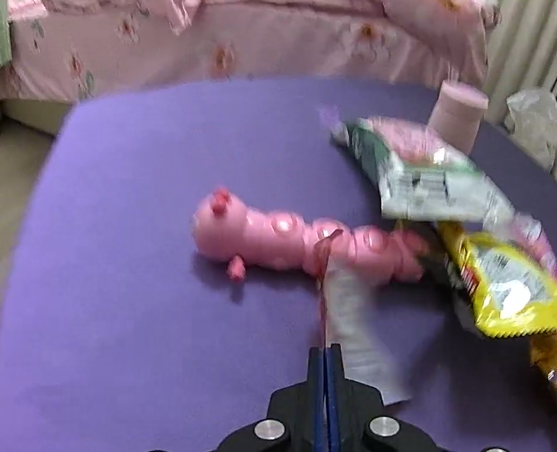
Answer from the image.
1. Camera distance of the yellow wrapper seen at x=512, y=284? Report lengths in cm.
14.3 centimetres.
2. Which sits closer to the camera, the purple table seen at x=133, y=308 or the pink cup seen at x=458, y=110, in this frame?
That's the purple table.
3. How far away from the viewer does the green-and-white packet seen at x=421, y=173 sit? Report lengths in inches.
The depth is 7.6 inches.
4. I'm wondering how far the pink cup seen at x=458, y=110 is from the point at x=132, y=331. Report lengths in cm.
32.3 centimetres or so.
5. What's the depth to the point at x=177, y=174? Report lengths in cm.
The depth is 27.8 centimetres.
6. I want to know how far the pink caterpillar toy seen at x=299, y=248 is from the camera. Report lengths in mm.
I'd say 197 millimetres.
